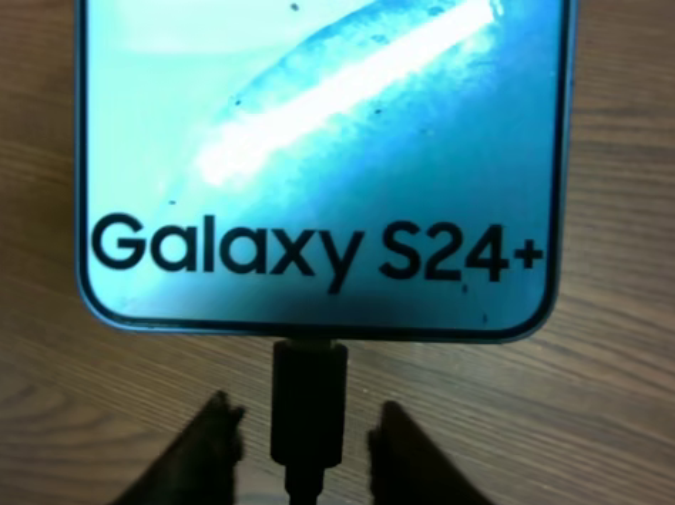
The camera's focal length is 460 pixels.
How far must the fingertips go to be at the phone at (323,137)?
5.8 cm
